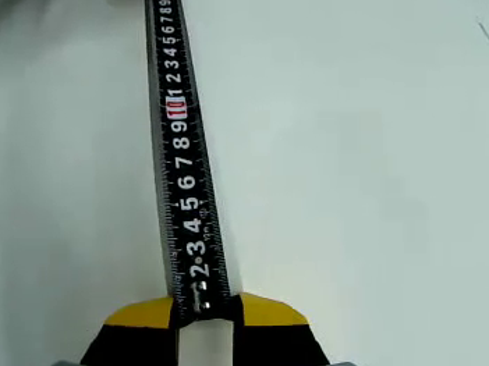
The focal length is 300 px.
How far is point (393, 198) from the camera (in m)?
0.142
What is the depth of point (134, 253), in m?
0.132
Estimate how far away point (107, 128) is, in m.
0.154
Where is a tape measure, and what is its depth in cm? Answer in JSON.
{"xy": [190, 217], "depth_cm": 11.9}
